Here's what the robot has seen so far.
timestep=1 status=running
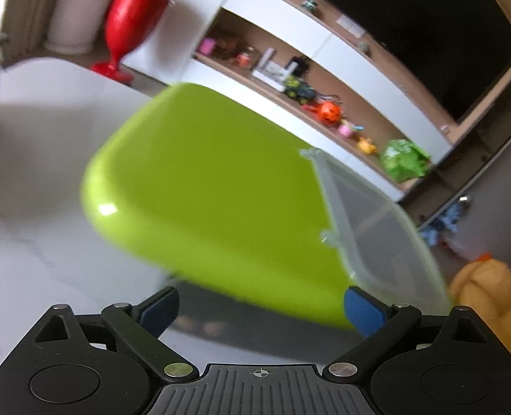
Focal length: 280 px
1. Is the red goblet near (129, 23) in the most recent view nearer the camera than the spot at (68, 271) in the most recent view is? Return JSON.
{"answer": false}
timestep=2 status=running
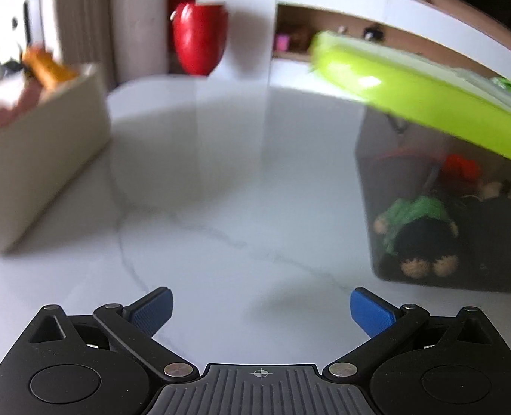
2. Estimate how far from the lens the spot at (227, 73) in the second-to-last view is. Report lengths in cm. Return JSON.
{"answer_cm": 145}
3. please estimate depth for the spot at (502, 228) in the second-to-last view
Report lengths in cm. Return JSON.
{"answer_cm": 222}
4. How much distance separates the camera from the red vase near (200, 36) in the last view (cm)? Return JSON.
{"answer_cm": 108}
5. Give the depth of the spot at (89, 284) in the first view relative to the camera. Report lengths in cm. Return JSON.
{"answer_cm": 23}
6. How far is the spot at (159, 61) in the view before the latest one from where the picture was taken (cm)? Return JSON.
{"answer_cm": 138}
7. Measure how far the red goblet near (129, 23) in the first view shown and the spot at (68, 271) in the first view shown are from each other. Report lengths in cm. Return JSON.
{"answer_cm": 121}
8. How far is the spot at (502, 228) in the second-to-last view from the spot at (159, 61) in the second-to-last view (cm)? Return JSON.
{"answer_cm": 358}
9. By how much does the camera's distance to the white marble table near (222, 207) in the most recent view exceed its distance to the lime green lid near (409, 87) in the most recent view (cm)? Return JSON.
{"answer_cm": 17}
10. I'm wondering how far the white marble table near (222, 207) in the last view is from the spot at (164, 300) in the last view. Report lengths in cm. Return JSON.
{"answer_cm": 16}
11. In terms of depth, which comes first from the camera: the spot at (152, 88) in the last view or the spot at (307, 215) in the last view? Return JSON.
{"answer": "spot at (307, 215) in the last view"}
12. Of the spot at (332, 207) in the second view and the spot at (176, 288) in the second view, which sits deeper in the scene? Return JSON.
{"answer": "spot at (332, 207) in the second view"}
